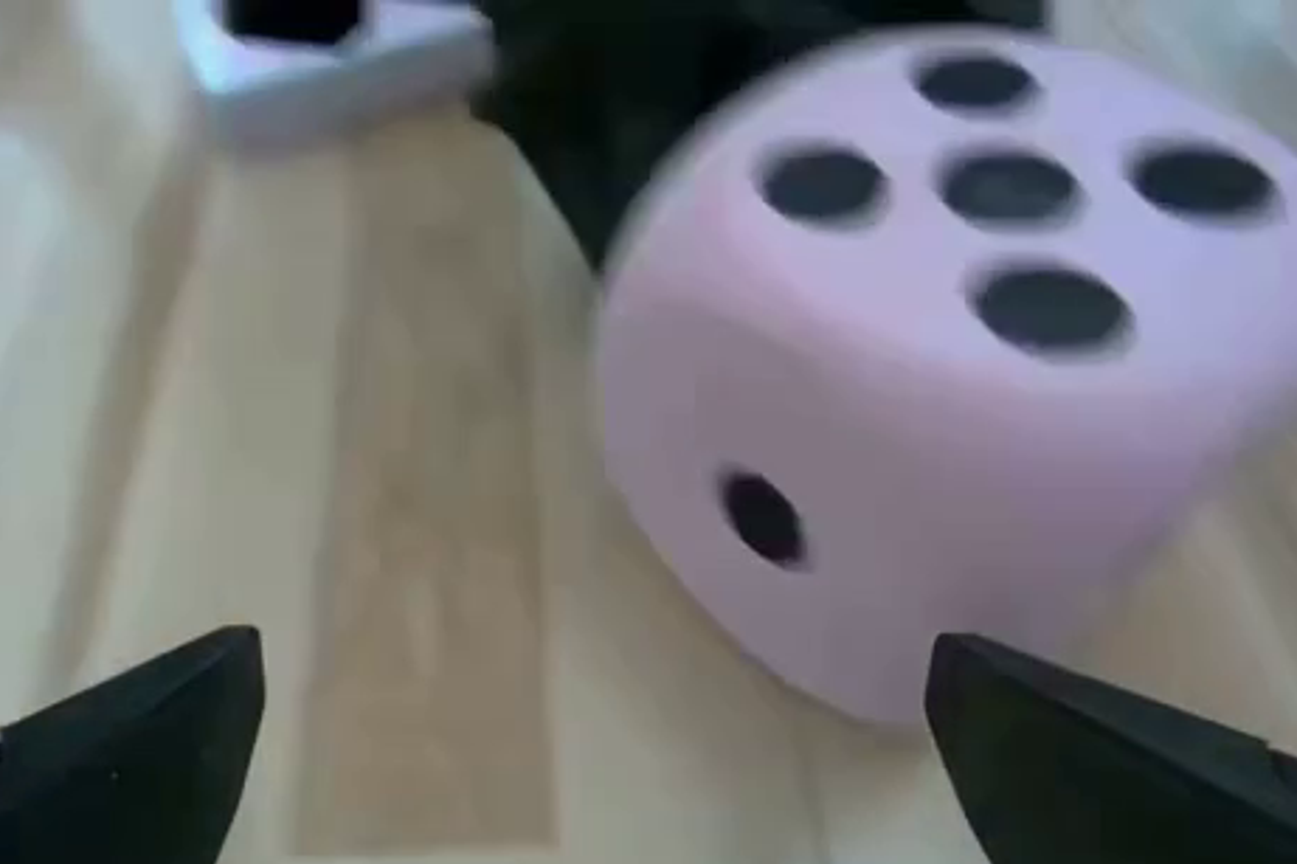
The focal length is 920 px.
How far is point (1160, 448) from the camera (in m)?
0.09
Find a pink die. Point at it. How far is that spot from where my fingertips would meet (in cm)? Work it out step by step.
Where the fingertips would meet: at (605, 665), depth ≈ 10.9 cm
Pink die: at (986, 277), depth ≈ 10.0 cm
Ahead = object depth − fingertip depth = 10.0 − 10.9 = -0.9 cm
Right of the fingertips ≈ 4.1 cm
Down from the fingertips ≈ -4.4 cm
Total distance = √(ahead² + right² + down²) = √((-0.9)² + 4.1² + (-4.4)²) = 6.1 cm
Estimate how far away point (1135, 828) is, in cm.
7.6
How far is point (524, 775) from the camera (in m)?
0.16
